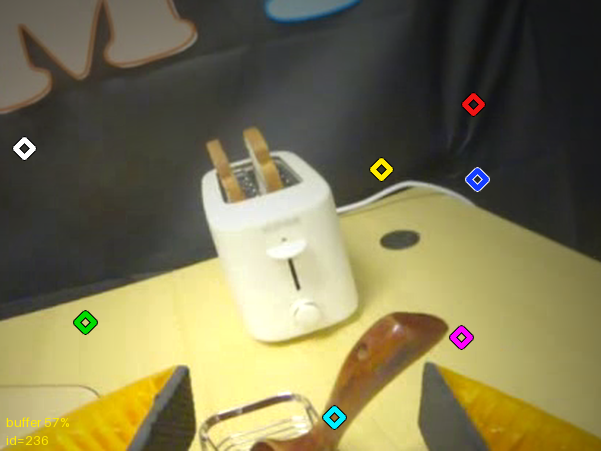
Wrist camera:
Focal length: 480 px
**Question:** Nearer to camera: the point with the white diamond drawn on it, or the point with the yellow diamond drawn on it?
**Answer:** point with the white diamond drawn on it

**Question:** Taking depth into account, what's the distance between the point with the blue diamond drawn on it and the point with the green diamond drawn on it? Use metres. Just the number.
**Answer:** 0.726

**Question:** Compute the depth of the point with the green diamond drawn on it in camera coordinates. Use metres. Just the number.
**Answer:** 0.582

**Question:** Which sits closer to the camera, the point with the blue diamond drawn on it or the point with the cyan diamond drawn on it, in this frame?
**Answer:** point with the cyan diamond drawn on it

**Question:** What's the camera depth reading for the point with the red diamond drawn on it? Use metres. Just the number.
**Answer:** 0.780

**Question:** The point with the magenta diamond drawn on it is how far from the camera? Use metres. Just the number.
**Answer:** 0.413

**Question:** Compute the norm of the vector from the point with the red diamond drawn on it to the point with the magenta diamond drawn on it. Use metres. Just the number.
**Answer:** 0.544

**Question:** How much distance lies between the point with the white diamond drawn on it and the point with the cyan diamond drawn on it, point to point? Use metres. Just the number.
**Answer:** 0.682

